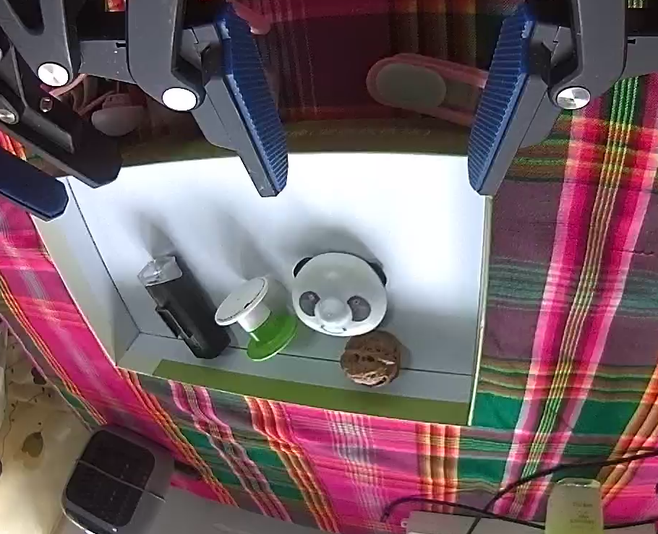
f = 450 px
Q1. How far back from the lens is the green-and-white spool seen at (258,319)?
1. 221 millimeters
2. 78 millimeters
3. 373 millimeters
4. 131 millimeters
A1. 1

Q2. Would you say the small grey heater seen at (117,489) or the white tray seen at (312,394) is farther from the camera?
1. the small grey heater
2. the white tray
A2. 1

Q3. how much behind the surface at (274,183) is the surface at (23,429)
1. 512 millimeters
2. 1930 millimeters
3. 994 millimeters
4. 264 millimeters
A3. 1

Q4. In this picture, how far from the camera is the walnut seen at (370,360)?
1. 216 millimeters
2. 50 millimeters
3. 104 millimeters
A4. 1

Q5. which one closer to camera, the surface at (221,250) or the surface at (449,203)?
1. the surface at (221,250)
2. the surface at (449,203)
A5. 2

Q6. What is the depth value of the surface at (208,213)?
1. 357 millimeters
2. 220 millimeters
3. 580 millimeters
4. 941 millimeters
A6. 2

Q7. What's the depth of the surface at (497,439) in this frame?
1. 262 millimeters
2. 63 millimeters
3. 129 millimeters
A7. 1

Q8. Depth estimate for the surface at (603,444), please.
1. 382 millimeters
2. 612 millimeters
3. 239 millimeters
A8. 3

